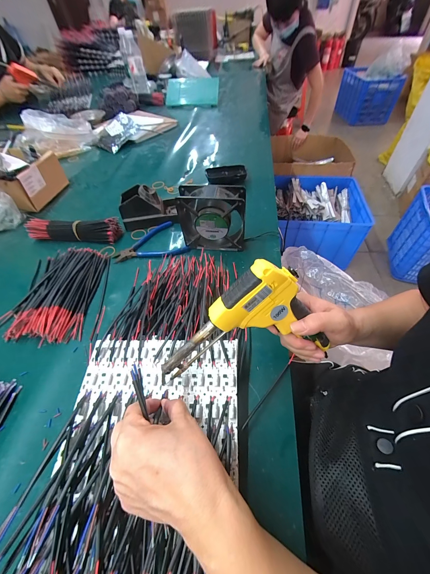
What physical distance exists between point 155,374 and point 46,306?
0.242 m

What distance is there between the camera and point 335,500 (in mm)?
233

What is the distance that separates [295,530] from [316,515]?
4.2 centimetres

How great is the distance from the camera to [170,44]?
4.279 ft

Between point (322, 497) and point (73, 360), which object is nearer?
point (322, 497)

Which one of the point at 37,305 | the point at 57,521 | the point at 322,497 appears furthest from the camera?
the point at 37,305

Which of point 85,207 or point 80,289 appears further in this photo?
point 85,207

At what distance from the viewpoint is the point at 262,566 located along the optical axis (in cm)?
14.1

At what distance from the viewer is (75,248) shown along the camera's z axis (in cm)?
48.7

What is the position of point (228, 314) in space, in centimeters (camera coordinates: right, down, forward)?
(1.4, 2.7, 22.0)

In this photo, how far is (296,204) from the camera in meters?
1.336

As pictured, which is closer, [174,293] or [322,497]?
[322,497]

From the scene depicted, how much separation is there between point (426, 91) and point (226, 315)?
8.597 ft

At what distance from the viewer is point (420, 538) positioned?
0.155m

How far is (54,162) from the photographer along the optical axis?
2.154ft

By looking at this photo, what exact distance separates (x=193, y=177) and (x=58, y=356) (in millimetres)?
560

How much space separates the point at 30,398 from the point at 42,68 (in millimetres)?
1725

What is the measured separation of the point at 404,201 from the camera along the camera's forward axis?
5.804 feet

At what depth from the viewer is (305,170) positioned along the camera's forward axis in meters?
1.569

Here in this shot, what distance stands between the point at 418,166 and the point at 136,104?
2103 mm

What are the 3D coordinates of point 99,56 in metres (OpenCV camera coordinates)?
(-0.832, -1.674, 1.789)

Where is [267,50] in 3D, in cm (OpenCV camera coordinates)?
(35.9, -157.7, 158.6)

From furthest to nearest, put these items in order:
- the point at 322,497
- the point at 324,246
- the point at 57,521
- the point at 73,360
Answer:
the point at 324,246 → the point at 73,360 → the point at 322,497 → the point at 57,521
